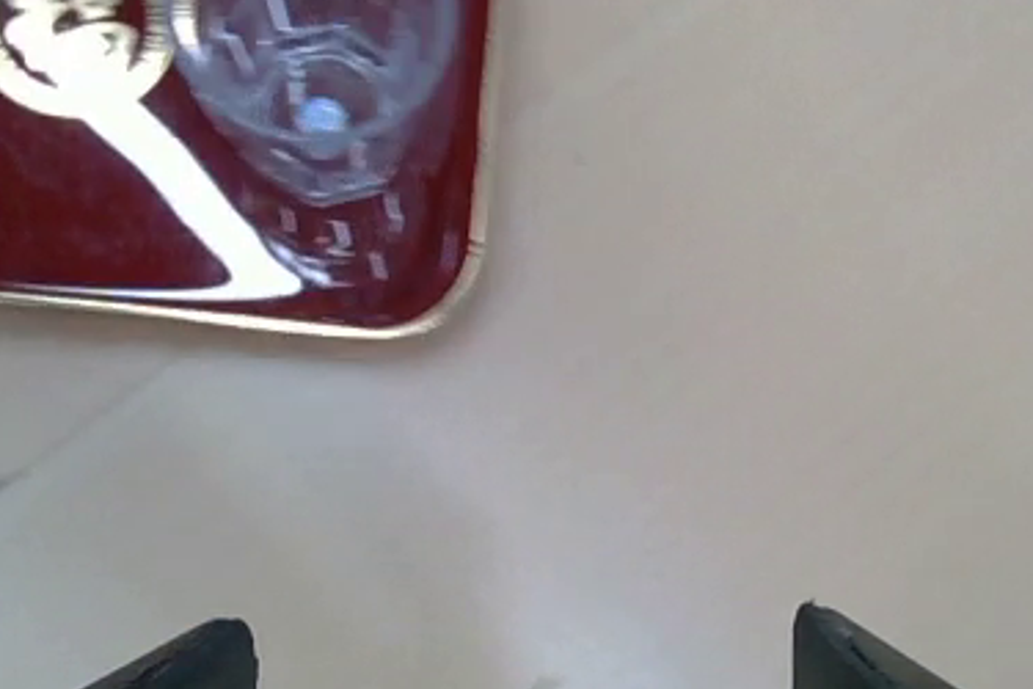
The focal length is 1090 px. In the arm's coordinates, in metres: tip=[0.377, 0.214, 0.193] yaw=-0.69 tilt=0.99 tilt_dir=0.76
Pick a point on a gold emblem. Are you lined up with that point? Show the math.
Gold emblem: pixel (61, 1)
Spot straight below the gripper: (441, 629)
Offset right in the picture ≈ -0.106 m
Offset up in the picture ≈ 0.172 m
Picture right, in the arm's axes = (cos(yaw), sin(yaw)) = (cos(-0.69), sin(-0.69)) = (0.771, -0.637)
Picture up, in the arm's axes = (-sin(yaw), cos(yaw)) = (0.637, 0.771)
Move = offset right · picture right + offset up · picture up = -0.106 · (0.771, -0.637) + 0.172 · (0.637, 0.771) = (0.028, 0.200) m
New position = tip + move = (0.377, 0.214) + (0.028, 0.200) = (0.405, 0.414) m
Length of the move = √(0.028² + 0.200²) = 0.202 m
Lined up (within 0.02 m)? 0.202 ≥ 0.02, so no
